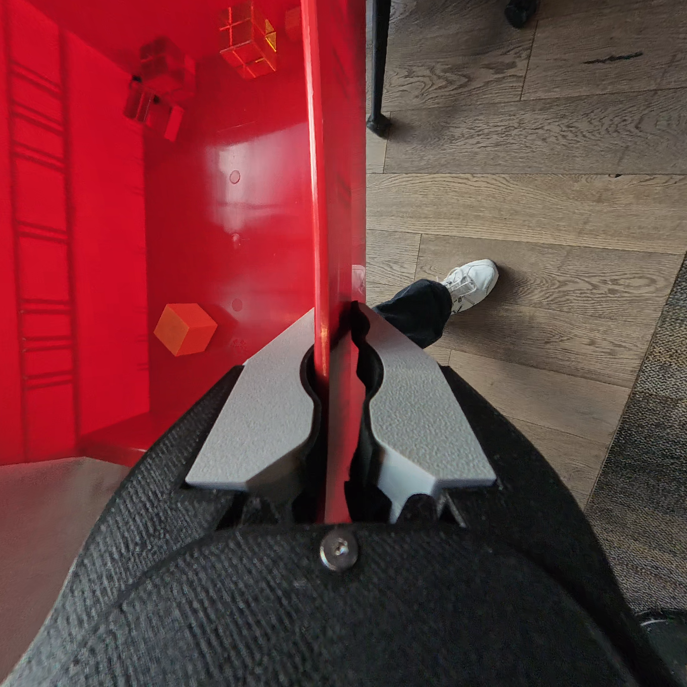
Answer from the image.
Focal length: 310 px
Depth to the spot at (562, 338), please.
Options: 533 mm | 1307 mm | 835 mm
835 mm
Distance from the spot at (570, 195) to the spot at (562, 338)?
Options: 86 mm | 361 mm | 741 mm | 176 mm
361 mm
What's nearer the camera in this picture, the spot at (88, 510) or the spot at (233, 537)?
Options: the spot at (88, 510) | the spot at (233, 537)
the spot at (233, 537)
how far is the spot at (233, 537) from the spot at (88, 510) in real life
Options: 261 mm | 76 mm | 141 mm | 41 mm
261 mm
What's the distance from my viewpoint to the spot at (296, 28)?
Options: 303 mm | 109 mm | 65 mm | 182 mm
182 mm
